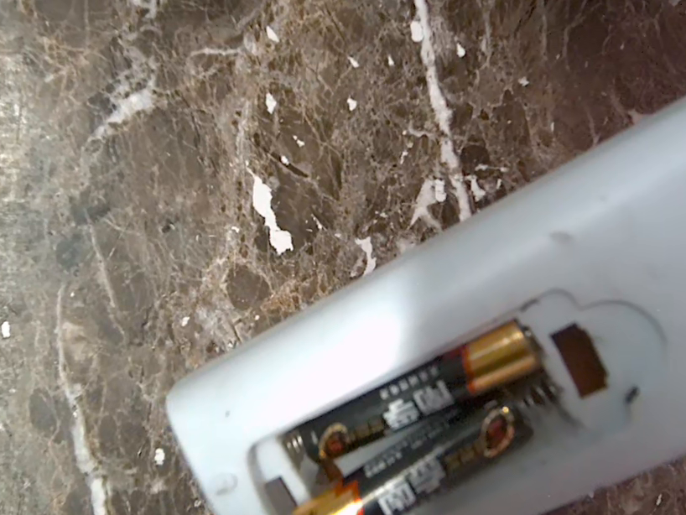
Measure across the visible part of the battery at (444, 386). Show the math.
Physical size ≈ 4.3 cm
Opposite edges: (302, 456), (533, 343)
Apparent size = sqrt((533 - 302)^2 + (456 - 343)^2) = 257 px
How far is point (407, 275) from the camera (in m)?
0.089
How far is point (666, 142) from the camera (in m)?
0.079
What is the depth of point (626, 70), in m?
0.258
